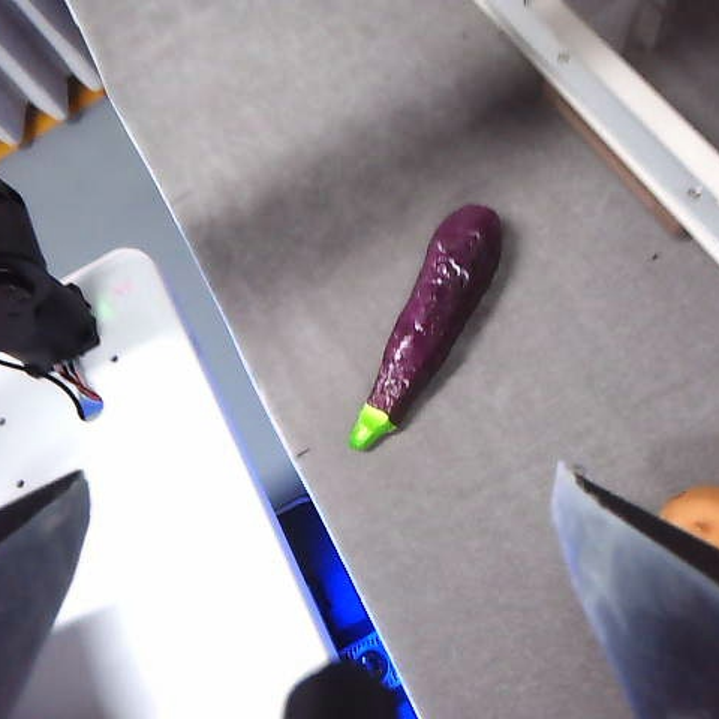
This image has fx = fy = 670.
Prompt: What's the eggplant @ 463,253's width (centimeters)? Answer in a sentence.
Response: The physical width of the eggplant @ 463,253 comes out to 3.6cm.

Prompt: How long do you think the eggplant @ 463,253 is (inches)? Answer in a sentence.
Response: The maximum extent of the eggplant @ 463,253 is roughly 5.9in.

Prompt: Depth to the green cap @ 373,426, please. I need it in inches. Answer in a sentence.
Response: The green cap @ 373,426 lies at roughly 15.8in from the camera.

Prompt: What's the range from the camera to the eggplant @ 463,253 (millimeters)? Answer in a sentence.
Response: The eggplant @ 463,253 has a depth from the camera of 403mm.

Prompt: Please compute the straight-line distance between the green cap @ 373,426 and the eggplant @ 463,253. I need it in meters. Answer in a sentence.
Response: The real-world distance between the green cap @ 373,426 and the eggplant @ 463,253 is approximately 0.116m.

